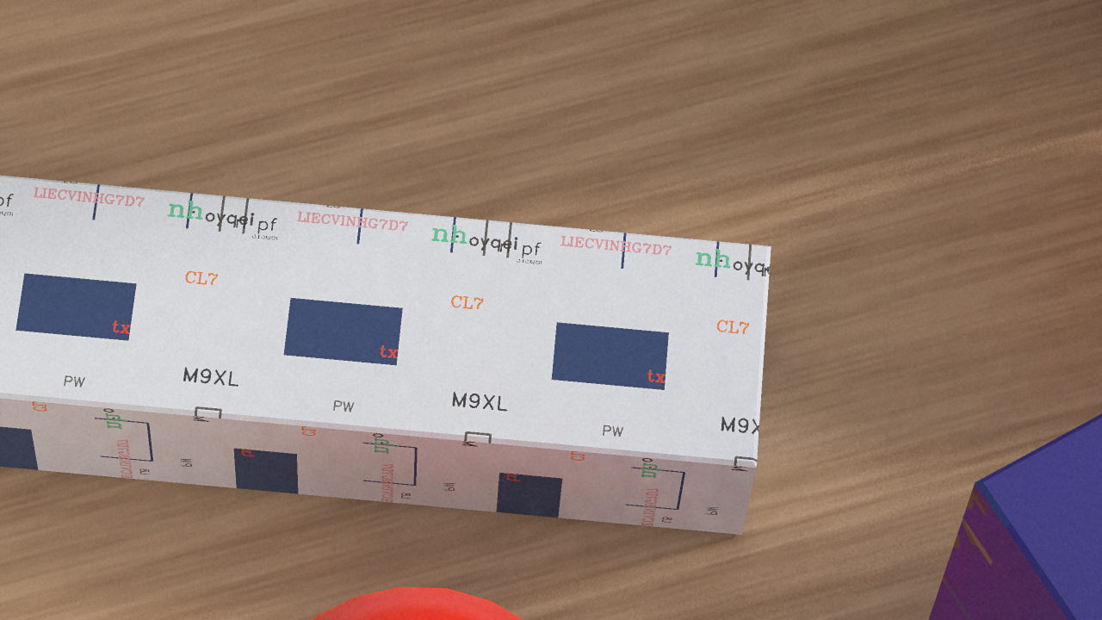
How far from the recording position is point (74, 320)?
2.593 feet

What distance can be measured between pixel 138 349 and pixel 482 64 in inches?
4.35

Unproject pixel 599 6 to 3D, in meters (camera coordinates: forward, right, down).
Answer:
(0.864, 0.010, -0.063)

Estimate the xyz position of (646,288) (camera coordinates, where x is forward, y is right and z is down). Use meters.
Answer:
(0.798, 0.018, -0.004)

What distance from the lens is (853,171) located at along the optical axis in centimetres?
85.0

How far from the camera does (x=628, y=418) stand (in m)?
0.786

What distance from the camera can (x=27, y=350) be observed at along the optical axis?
0.787 m

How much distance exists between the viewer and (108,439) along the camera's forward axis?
0.797 metres

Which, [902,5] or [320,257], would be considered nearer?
[320,257]

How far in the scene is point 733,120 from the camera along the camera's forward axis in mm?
854

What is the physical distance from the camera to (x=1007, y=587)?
60.0cm

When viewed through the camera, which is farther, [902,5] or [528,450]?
[902,5]

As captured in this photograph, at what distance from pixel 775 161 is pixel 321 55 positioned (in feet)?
0.314

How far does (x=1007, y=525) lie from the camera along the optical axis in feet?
1.931

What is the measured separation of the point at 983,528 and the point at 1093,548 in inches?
0.70

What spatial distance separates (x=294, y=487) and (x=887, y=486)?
116mm

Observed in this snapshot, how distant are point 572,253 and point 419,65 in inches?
2.95

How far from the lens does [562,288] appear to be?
79.7cm

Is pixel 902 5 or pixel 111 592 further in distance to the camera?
pixel 902 5

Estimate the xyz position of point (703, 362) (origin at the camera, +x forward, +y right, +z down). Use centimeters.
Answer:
(79.2, 2.9, 1.0)

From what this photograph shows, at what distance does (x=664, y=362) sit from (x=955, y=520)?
71 millimetres
